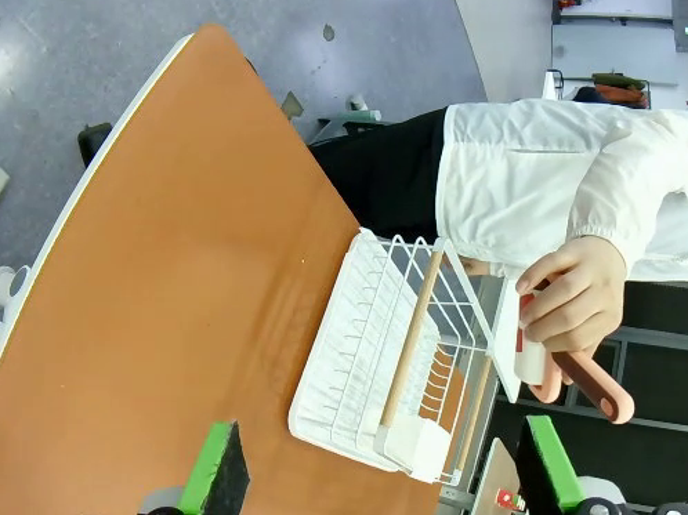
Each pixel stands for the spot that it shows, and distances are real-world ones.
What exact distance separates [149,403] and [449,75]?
3231mm

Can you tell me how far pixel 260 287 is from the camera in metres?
0.560

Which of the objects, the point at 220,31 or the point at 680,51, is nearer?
the point at 220,31

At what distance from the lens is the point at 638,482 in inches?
154.87

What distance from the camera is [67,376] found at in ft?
1.162

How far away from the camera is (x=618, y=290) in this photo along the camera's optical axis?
1.285 ft

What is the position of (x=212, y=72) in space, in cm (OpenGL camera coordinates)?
(-13.2, 18.4, -46.4)

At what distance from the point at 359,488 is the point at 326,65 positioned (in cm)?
171.9

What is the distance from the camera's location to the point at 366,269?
0.754 m

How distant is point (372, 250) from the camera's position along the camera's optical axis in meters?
0.753

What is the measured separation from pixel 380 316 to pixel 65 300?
1.760ft

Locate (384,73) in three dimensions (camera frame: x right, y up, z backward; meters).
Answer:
(0.198, 0.944, -2.447)

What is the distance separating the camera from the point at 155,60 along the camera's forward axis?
1296mm

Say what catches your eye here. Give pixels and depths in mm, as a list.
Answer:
- table (170, 271): 448 mm

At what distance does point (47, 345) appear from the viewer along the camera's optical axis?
0.339 metres

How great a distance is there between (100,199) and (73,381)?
15.0 centimetres

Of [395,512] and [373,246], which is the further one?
[395,512]

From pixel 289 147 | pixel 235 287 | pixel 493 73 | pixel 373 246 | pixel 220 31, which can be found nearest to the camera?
pixel 220 31
